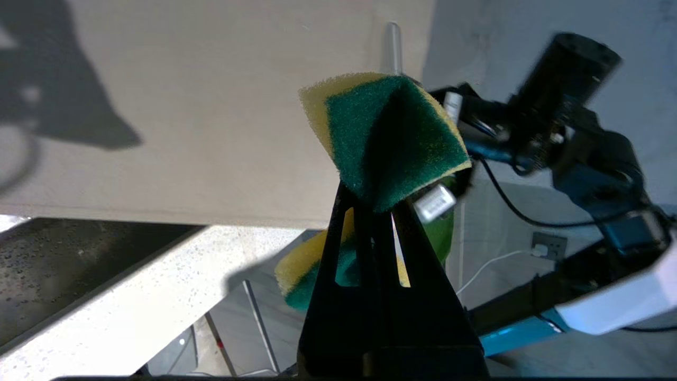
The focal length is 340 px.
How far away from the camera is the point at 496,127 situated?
12.91 inches

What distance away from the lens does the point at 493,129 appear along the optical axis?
327mm

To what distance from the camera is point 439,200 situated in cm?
33.1
